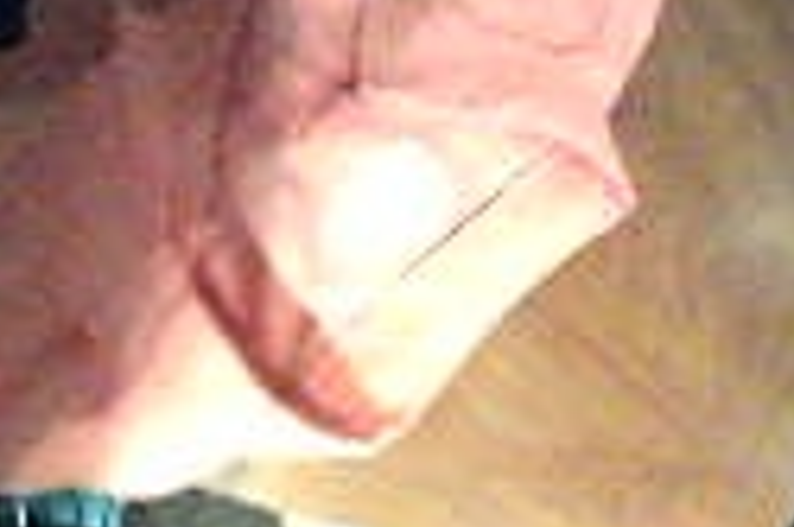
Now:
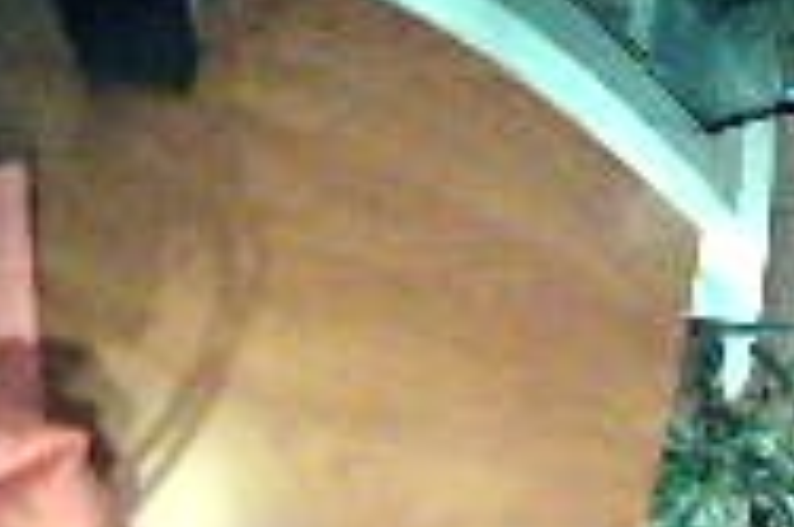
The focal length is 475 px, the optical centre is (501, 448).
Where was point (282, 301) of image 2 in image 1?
out of view
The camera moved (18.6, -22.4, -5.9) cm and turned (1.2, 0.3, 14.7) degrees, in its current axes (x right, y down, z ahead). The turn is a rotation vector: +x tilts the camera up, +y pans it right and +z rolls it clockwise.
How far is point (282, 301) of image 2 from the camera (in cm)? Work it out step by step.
Same point in image 1: out of view, so can't triangulate
Depth by eye: about 25.6 cm
